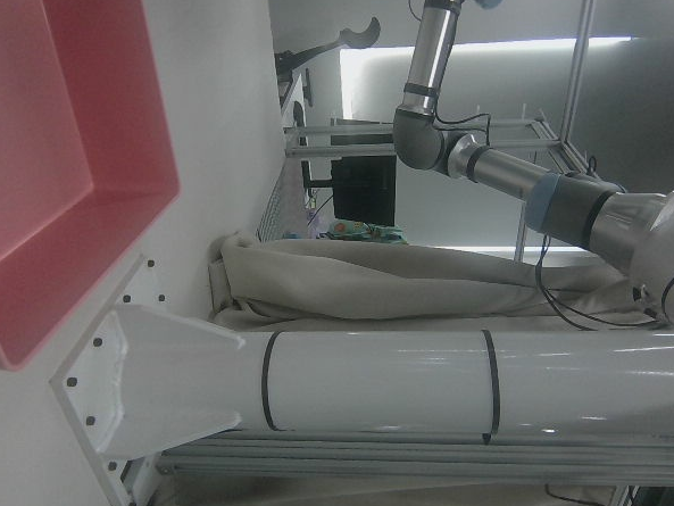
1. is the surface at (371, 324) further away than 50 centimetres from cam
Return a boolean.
True
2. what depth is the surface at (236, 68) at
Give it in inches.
47.8 inches
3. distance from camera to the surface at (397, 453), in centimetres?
72.3 centimetres
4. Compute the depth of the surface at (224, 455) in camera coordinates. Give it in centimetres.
75.5 centimetres
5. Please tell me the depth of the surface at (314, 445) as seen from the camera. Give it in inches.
29.2 inches
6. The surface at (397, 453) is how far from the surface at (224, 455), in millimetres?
248 millimetres
